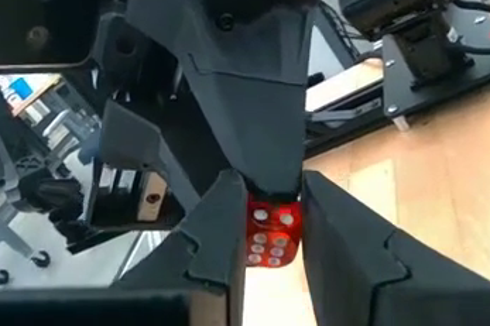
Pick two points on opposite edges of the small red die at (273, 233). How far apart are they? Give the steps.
Actual size ≈ 1.5 cm
Edges: (273, 202), (273, 267)
Size in the image = 267 - 202 = 65 px
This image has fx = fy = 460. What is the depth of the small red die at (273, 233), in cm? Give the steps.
Depth = focal length · actual size / size in the image = 460 · 1.5 / 65 = 10.6 cm
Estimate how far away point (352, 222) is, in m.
0.078
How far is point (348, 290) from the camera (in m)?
0.071
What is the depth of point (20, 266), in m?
3.234
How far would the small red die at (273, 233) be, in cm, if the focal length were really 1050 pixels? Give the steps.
Depth = focal length · actual size / size in the image = 1050 · 1.5 / 65 = 24.2 cm
